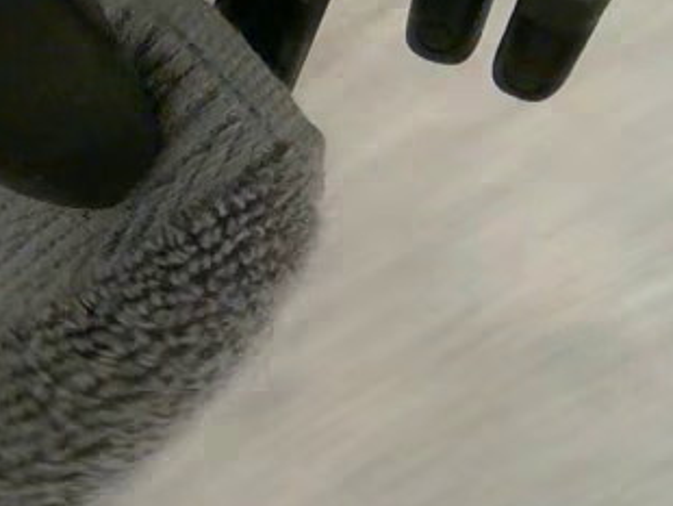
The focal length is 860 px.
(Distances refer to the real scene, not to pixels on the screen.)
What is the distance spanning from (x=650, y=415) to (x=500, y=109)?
0.22 m

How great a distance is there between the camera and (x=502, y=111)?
0.60 m

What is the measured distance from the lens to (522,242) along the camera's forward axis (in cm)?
57.4

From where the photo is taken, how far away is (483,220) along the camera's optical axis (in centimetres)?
57.9

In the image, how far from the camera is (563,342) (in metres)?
0.56

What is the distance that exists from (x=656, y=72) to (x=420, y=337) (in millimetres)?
235

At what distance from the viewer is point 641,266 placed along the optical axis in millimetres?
566

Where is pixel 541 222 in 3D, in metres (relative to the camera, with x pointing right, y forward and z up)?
(0.129, 0.577, 0.019)

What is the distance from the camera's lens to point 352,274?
1.880 ft

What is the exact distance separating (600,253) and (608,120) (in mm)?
91

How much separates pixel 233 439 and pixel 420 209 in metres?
0.19

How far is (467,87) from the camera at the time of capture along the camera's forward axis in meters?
0.61

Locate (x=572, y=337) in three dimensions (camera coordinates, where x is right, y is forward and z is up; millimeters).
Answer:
(143, 556, -53)

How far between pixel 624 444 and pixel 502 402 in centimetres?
7.2

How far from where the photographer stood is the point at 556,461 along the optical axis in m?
0.54

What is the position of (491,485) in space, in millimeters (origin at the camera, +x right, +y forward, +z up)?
(92, 533, -141)

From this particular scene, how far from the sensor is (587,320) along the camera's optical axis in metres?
0.56

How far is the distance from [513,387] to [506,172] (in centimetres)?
14.1
